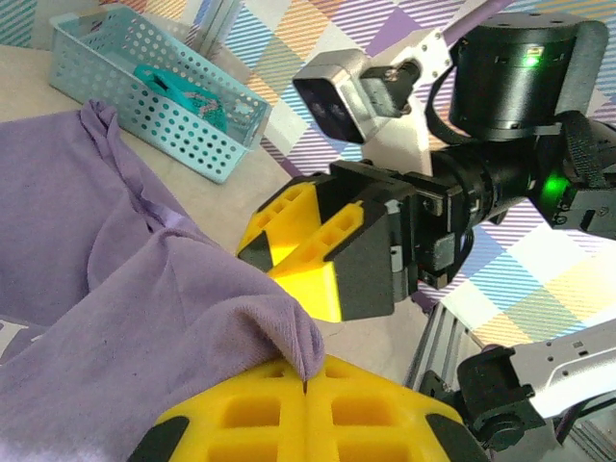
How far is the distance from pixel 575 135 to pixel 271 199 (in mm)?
178

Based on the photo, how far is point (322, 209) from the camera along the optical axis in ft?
0.746

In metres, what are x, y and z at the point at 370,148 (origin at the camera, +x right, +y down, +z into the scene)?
(0.040, -0.050, 0.225)

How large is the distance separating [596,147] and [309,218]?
16.8 centimetres

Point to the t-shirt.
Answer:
(115, 289)

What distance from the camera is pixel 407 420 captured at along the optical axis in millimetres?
61

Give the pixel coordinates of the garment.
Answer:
[183,91]

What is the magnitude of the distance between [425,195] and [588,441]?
0.831m

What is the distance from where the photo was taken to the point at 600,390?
1.185 ft

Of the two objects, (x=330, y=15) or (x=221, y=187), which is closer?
(x=221, y=187)

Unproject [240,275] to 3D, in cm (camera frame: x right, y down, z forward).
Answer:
(-1.7, 1.2, 10.5)

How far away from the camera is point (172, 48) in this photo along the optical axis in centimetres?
64.1

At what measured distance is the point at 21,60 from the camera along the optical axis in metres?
0.503

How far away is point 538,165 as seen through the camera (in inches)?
9.39

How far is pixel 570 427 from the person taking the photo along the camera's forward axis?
658 mm

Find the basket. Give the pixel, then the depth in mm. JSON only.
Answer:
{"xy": [118, 105], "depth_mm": 507}

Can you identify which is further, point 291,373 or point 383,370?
point 383,370

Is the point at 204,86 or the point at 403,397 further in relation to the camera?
the point at 204,86

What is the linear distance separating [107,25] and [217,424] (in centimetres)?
69.7

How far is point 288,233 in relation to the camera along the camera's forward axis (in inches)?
8.59
